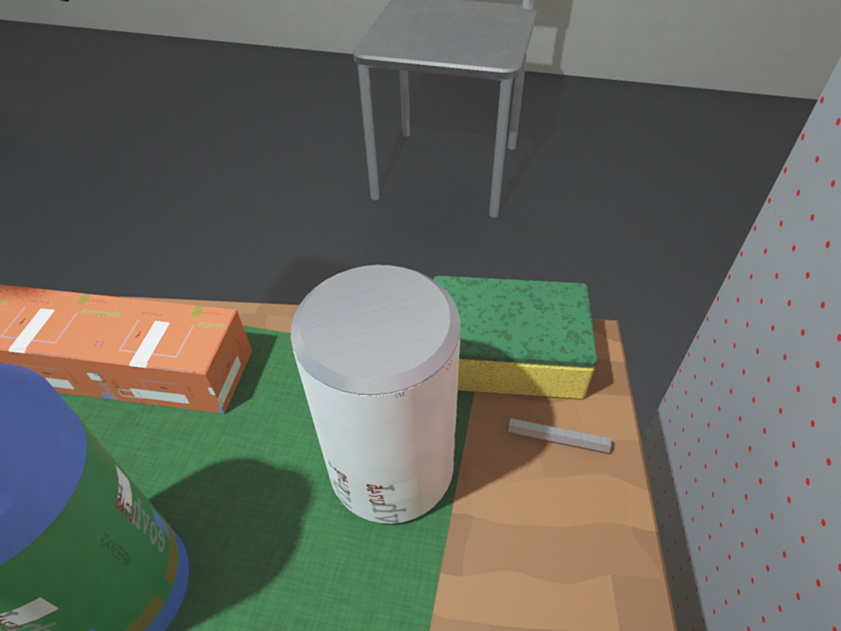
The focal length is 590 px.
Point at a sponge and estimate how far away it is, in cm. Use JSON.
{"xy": [523, 336], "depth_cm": 32.8}
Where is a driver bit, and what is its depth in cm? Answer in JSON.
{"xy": [559, 435], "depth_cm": 32.0}
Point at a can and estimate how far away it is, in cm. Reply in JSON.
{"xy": [382, 387], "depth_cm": 20.7}
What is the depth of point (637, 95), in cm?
226.4
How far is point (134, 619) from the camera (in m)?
0.241
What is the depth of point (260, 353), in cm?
37.1
